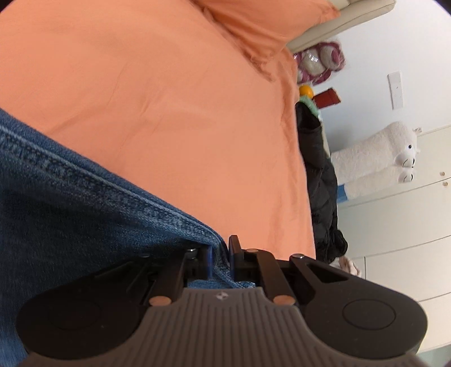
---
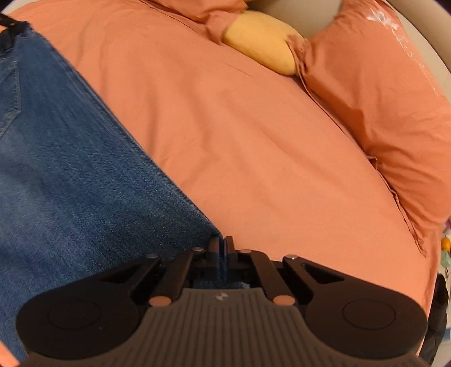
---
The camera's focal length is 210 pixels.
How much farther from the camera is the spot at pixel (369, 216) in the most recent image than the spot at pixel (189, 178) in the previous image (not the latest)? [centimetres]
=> 11.4 centimetres
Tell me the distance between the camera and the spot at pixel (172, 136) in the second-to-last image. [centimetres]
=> about 18.8 centimetres
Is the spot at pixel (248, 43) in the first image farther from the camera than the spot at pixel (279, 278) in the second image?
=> yes
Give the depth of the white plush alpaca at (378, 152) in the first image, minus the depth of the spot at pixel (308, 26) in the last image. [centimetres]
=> 39.9 centimetres
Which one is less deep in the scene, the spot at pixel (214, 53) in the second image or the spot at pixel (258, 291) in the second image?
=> the spot at pixel (258, 291) in the second image
